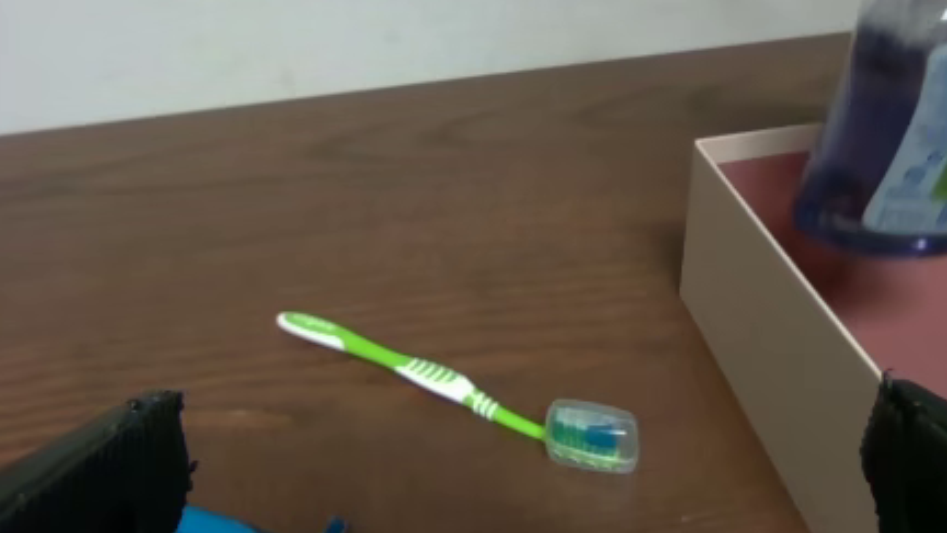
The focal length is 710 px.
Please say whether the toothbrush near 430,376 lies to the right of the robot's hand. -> No.
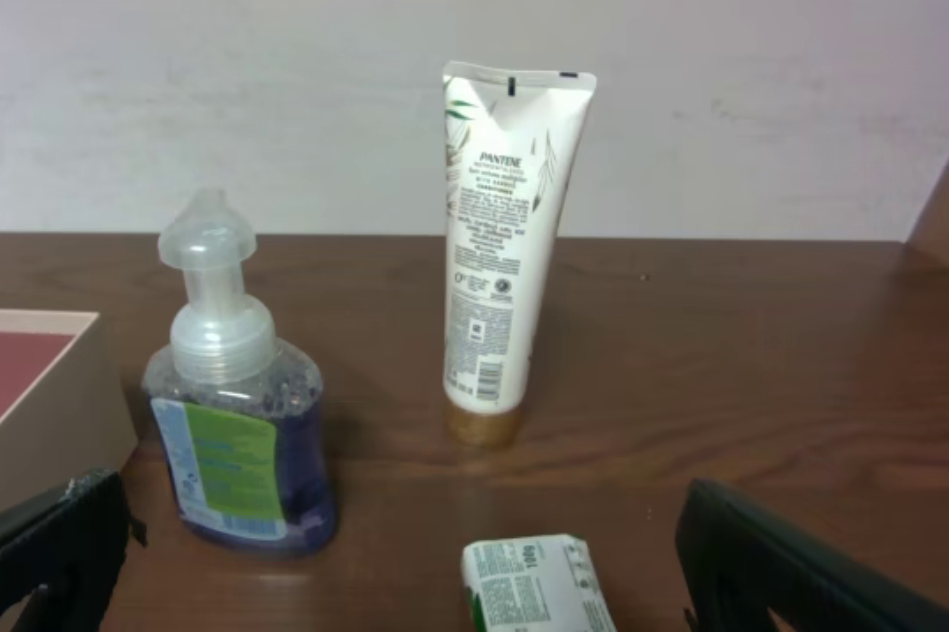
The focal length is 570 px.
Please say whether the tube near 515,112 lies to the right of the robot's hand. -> Yes.
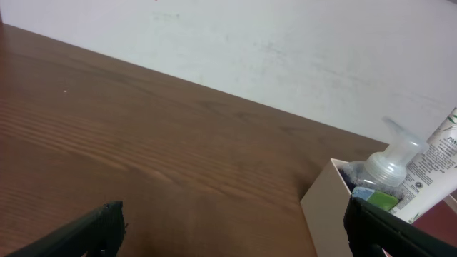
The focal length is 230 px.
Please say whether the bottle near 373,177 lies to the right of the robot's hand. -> Yes.
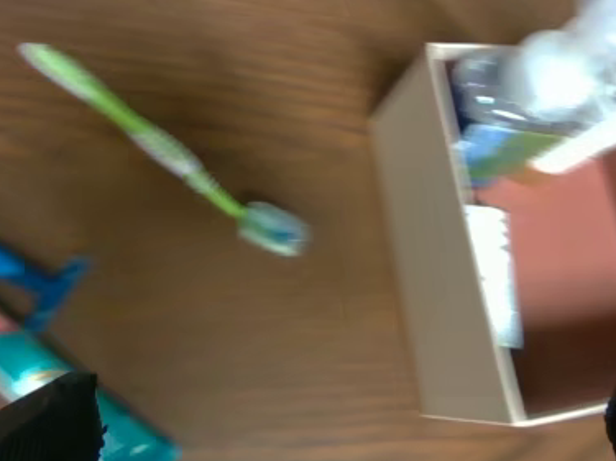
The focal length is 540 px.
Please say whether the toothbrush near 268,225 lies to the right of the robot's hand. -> No.
